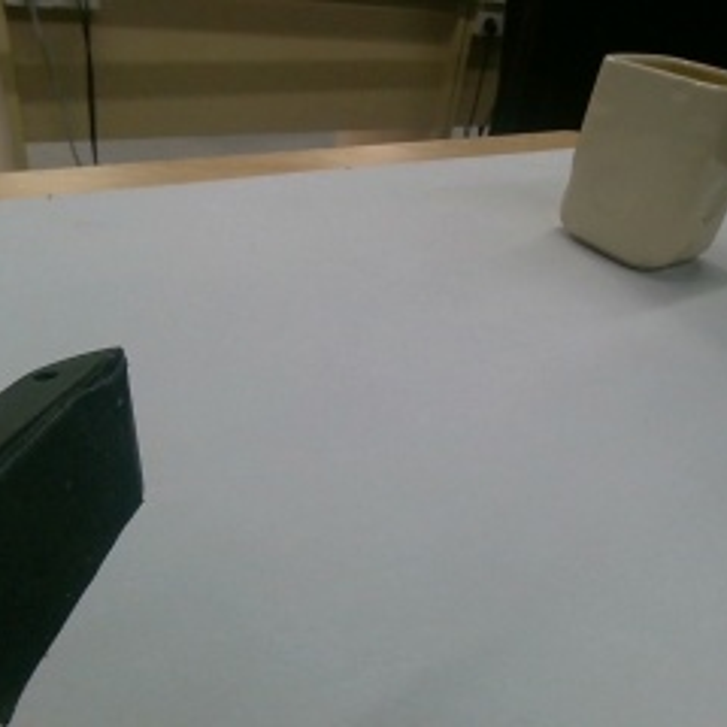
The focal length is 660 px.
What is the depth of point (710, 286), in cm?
39.6
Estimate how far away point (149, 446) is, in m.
0.217
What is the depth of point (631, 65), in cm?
35.8
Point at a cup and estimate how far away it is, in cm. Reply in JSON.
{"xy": [677, 113], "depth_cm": 34.7}
